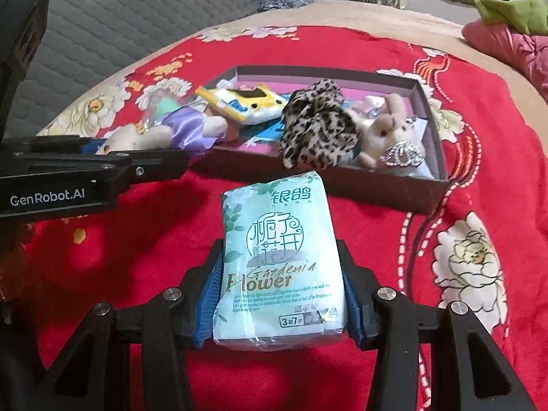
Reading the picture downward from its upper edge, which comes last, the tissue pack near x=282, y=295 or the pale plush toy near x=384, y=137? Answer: the tissue pack
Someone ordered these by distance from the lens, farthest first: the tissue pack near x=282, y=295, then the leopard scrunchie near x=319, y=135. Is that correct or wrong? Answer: wrong
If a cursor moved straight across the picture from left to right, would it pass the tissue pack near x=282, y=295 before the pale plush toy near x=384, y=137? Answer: yes
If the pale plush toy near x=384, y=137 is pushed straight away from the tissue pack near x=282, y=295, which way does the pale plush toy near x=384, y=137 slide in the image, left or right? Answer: right
